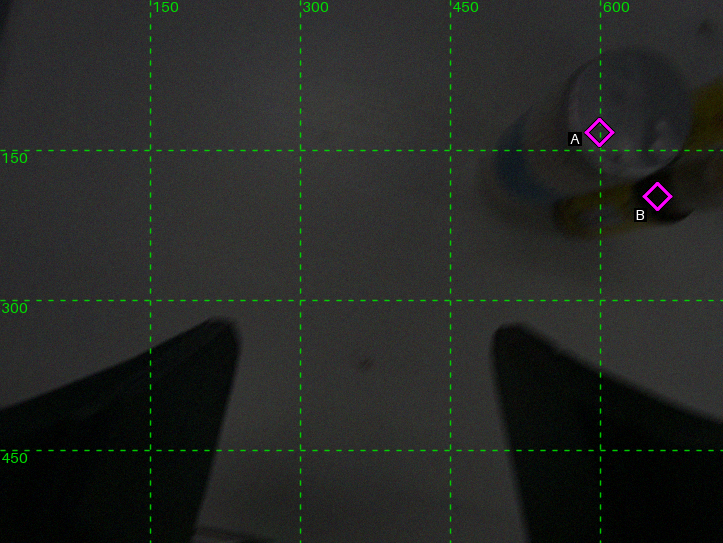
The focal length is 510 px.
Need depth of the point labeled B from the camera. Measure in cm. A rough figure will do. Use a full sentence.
The distance between the lens and the point labeled B is 25 cm.
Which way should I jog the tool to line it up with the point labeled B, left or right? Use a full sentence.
The lateral correction needed for the point labeled B is to the right.
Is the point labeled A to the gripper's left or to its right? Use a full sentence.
The point labeled A is positioned to the gripper's right.
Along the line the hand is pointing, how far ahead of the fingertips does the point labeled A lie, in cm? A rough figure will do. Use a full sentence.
In the pointing direction, the distance still to close between the jaws and the point labeled A is 10 cm.
